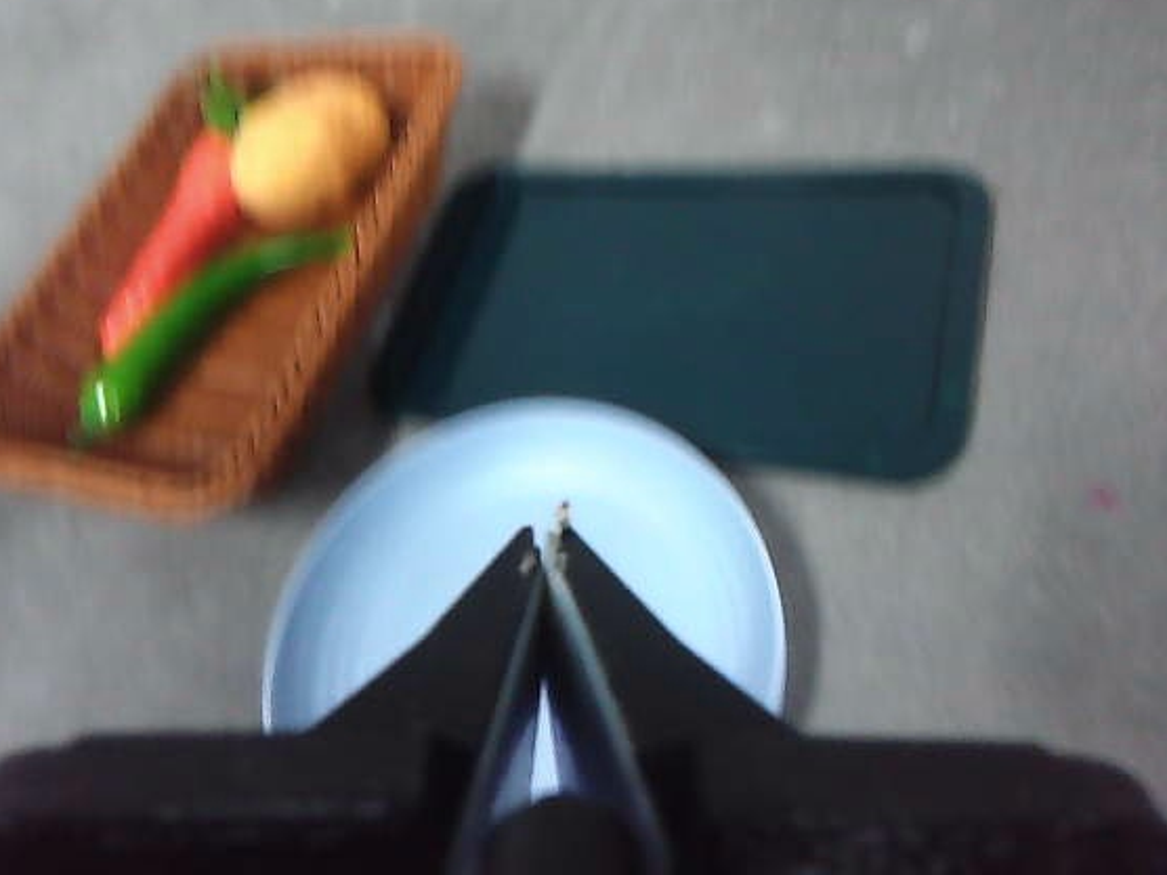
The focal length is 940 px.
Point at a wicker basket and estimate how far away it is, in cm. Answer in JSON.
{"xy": [208, 445], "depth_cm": 45.7}
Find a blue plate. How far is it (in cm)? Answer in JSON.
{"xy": [418, 527], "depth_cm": 41.2}
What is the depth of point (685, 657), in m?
0.093
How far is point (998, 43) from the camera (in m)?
0.471
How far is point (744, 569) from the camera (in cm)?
36.0
